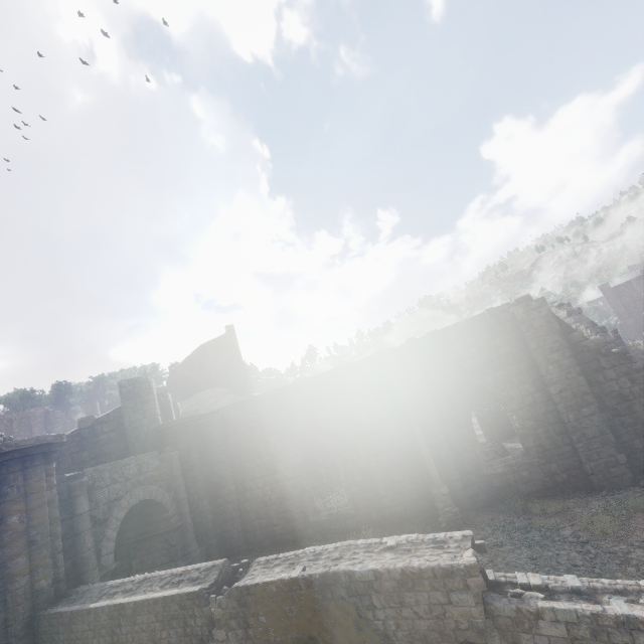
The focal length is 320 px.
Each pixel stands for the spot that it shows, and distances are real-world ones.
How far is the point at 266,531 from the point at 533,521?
10508mm

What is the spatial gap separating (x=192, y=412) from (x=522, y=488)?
35.7m

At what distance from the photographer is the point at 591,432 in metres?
11.8

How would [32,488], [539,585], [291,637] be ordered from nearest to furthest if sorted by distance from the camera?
[539,585] → [291,637] → [32,488]

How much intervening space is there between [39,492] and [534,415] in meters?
16.2

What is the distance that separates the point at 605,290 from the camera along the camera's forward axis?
4922 centimetres

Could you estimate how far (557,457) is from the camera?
12.1 meters

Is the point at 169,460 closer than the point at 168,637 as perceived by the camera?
No

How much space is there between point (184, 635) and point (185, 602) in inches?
22.6

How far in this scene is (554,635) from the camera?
387 centimetres

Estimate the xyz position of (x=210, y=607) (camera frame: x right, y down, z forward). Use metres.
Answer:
(-1.99, 5.10, 5.76)

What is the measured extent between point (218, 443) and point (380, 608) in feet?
40.9

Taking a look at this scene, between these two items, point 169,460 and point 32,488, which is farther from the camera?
point 169,460

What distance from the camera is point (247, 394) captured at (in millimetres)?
48688

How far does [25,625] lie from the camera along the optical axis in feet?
24.3

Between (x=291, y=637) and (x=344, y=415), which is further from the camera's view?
(x=344, y=415)

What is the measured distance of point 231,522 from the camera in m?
14.5

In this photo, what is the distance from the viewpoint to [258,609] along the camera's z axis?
518 centimetres

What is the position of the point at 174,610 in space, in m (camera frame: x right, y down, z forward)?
(-2.78, 5.43, 6.07)

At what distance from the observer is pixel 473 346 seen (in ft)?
44.4

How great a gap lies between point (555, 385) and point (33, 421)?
5198 cm

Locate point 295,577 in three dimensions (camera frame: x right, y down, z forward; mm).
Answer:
(-413, 3952, 4988)

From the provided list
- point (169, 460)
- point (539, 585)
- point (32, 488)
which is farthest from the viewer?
point (169, 460)
